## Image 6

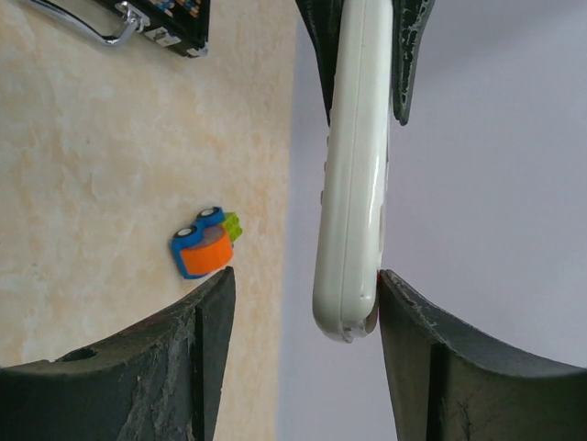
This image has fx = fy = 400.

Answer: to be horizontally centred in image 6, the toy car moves right.
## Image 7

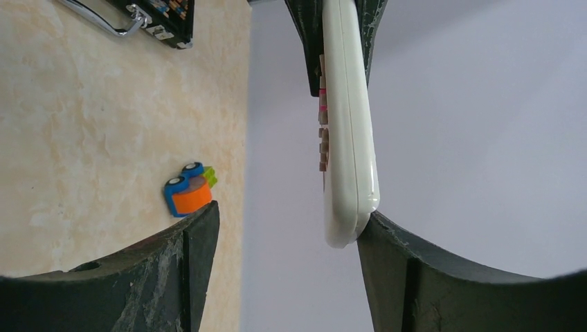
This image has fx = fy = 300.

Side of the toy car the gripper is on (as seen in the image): right
